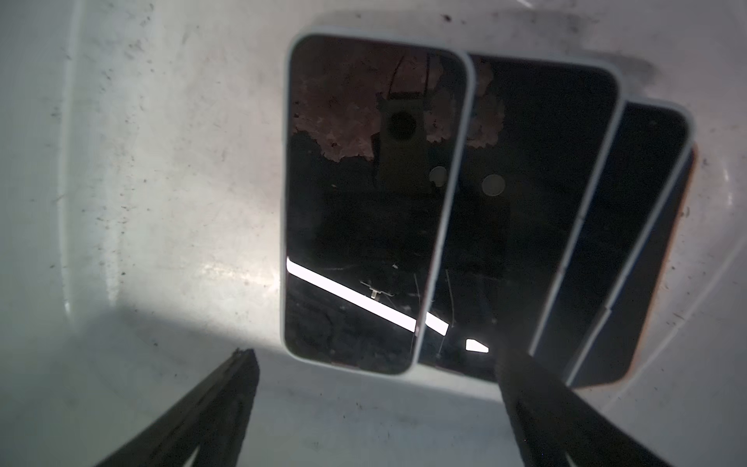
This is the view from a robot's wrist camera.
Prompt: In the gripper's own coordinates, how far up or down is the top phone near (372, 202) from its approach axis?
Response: Up 41 millimetres

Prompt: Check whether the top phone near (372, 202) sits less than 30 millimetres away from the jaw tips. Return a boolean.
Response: False

